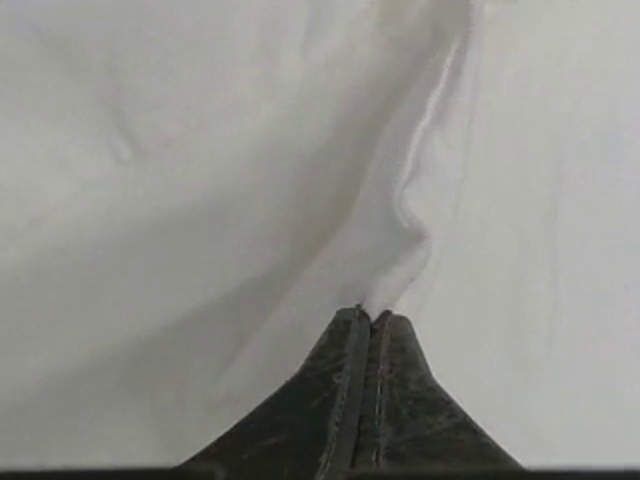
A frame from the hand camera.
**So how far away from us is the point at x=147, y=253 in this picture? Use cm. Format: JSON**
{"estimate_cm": 18.2}

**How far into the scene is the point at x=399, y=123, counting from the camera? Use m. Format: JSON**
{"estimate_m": 0.199}

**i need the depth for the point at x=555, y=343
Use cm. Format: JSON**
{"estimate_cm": 22.9}

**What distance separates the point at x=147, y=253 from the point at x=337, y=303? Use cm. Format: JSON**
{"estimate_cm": 4.6}

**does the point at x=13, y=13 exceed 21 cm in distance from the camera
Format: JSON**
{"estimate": false}

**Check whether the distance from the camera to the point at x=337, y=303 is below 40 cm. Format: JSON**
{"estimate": true}

